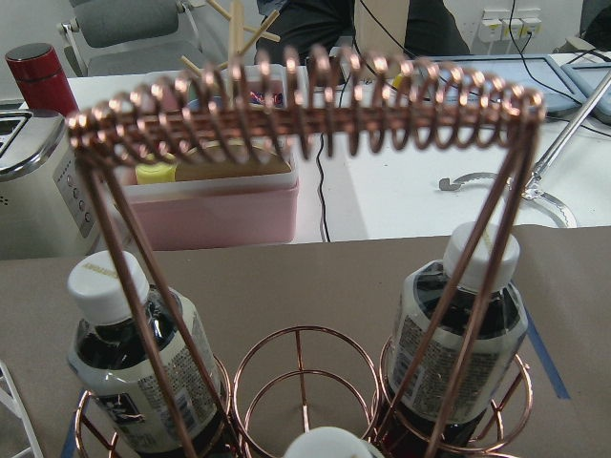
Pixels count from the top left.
Looking at the surface at (x=514, y=99) and the surface at (x=448, y=197), the one further back is the surface at (x=448, y=197).
Looking at the surface at (x=85, y=178) and the surface at (x=325, y=234), the one further back is the surface at (x=325, y=234).
Looking at the surface at (x=296, y=24) and the surface at (x=188, y=395), the one further back is the surface at (x=296, y=24).
In camera coordinates, the surface at (x=59, y=299) has a depth of 452 millimeters.
